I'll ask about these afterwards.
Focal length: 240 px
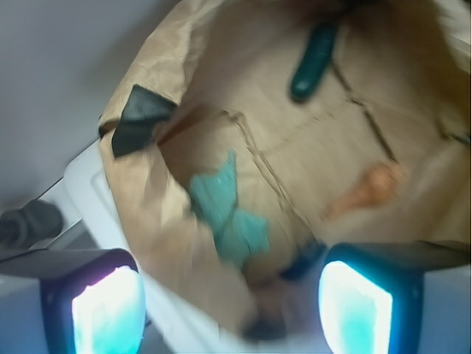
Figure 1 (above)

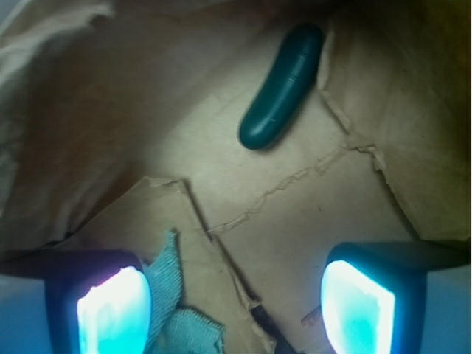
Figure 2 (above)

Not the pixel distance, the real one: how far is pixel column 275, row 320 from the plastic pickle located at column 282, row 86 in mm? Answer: 138 mm
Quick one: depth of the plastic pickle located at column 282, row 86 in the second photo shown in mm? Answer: 125 mm
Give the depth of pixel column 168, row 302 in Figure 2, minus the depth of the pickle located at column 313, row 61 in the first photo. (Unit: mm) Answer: -41 mm
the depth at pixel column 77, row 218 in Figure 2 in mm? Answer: 164 mm
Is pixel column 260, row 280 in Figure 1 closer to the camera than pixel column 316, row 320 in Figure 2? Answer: No
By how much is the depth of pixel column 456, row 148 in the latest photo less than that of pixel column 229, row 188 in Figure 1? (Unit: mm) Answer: 87 mm
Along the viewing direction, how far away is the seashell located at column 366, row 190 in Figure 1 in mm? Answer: 197 mm
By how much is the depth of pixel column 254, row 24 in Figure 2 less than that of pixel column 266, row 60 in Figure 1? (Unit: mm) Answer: 76 mm
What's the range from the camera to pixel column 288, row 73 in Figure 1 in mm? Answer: 210 mm
